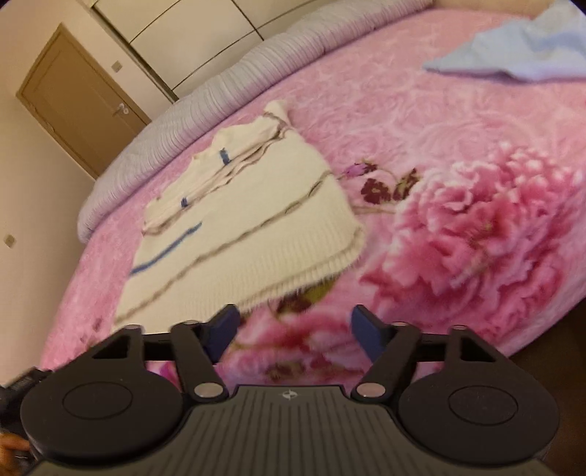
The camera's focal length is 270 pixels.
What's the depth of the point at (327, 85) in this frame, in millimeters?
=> roughly 599mm
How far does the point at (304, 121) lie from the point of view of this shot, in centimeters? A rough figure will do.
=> roughly 52cm
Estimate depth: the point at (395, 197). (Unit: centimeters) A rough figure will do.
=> roughly 25cm
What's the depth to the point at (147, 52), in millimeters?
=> roughly 1589mm
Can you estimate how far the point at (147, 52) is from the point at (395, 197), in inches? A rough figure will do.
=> roughly 96in
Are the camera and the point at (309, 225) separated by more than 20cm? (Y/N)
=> Y
